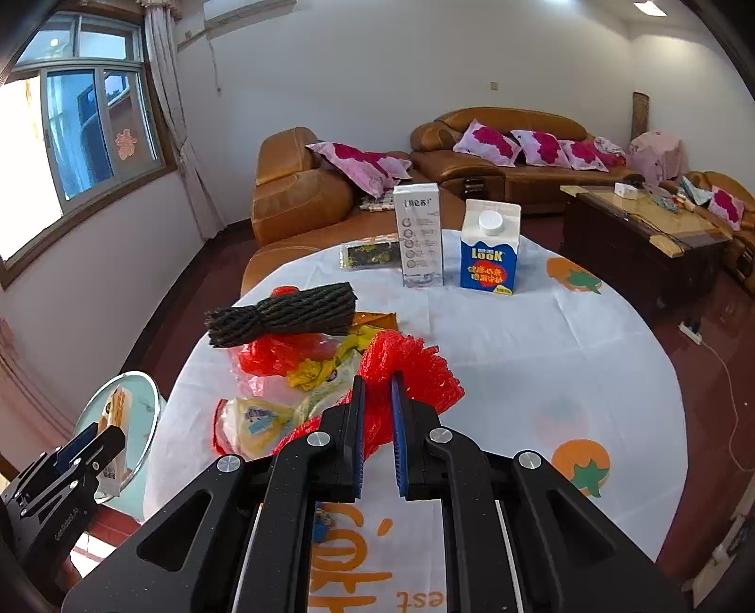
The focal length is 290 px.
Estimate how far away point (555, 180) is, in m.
1.693
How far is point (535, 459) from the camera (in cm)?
6.3
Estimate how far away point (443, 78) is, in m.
2.014
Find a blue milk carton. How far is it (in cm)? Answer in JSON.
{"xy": [491, 224], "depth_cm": 30.7}
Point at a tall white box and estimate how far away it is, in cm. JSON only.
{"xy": [418, 203], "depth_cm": 31.9}
